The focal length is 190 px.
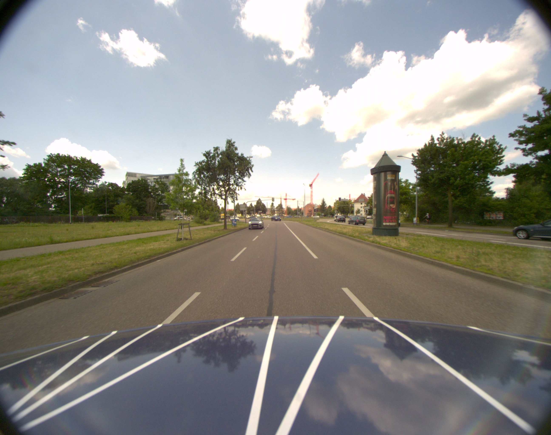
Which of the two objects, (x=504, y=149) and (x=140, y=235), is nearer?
(x=140, y=235)

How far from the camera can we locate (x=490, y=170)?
60.9 feet

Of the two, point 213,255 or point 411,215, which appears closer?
point 213,255

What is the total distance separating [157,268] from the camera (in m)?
6.84

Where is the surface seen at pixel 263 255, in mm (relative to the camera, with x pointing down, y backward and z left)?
(1562, -8375, 587)

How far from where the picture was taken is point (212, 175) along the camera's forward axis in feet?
64.2

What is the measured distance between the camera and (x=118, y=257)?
8.02m

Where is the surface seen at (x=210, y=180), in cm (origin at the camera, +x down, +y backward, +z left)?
(-430, -2144, 732)

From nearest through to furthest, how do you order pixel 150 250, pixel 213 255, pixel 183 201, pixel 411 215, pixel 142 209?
pixel 213 255, pixel 150 250, pixel 183 201, pixel 411 215, pixel 142 209

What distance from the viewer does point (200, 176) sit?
19.3 meters

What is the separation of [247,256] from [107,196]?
3450 inches

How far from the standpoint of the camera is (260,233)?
64.8ft

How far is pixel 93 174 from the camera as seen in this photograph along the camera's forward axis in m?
56.9

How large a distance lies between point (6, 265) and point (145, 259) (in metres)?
4.43

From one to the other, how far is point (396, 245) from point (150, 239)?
1537cm

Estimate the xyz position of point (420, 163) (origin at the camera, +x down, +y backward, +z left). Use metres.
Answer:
(-6.56, -22.45, -16.73)

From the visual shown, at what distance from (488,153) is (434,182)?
484cm

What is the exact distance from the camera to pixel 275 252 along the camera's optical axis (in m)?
8.99

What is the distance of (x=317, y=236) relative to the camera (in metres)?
15.2

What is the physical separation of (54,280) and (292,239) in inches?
443

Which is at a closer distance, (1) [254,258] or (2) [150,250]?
(1) [254,258]

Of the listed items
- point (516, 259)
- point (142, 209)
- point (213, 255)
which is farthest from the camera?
point (142, 209)

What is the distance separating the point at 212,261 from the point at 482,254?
9.03m
